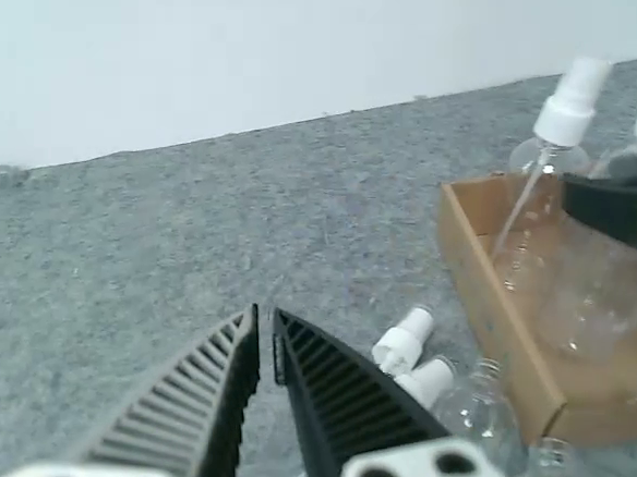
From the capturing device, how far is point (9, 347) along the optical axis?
361 millimetres

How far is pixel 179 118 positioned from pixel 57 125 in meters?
0.13

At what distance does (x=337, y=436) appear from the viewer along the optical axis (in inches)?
3.41

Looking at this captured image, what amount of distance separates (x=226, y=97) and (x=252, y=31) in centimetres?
7.9

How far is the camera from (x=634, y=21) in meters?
0.58

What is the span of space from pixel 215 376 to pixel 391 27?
0.53 metres

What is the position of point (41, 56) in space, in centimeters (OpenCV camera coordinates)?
(-27.1, -17.9, 47.9)

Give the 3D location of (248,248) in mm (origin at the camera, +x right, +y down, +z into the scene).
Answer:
(-61, 9, 423)

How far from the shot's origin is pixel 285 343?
4.67 inches

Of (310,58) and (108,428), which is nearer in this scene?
(108,428)

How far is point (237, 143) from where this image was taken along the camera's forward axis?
53.2cm

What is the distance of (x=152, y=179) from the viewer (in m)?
0.50

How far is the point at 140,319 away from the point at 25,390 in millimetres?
86

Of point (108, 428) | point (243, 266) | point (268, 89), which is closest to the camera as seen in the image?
point (108, 428)

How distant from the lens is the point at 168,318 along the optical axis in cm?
36.7

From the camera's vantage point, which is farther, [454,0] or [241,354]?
[454,0]

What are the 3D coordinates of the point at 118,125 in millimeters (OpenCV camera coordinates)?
(-224, -126, 550)

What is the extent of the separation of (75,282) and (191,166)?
16.9 cm

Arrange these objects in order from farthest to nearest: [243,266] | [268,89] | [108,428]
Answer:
[268,89] → [243,266] → [108,428]

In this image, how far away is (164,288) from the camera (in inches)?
15.37

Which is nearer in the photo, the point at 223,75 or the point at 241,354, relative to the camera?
the point at 241,354

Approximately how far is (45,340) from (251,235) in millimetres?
178

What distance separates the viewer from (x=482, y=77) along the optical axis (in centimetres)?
60.9
